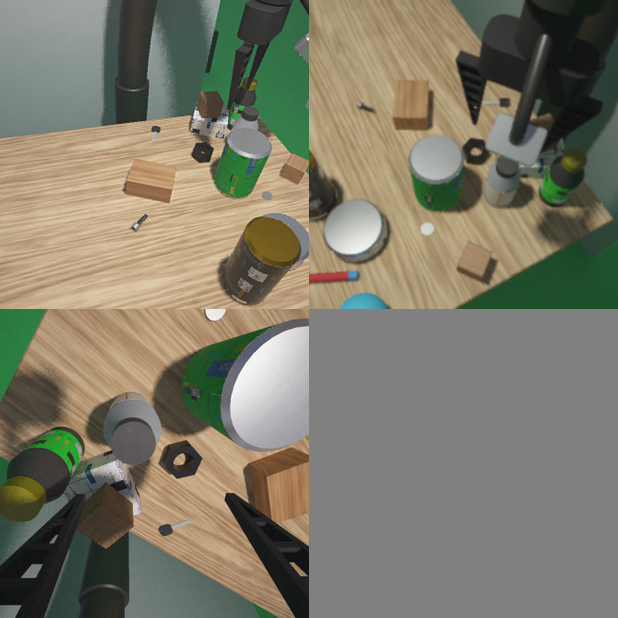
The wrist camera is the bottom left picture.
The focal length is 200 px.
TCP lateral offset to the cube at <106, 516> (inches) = left: 1.6
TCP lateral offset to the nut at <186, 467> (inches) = right: 1.9
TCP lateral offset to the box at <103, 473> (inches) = left: 1.9
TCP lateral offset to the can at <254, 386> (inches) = right: 2.2
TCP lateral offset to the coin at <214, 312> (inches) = right: 2.4
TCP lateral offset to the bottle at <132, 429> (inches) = left: 0.6
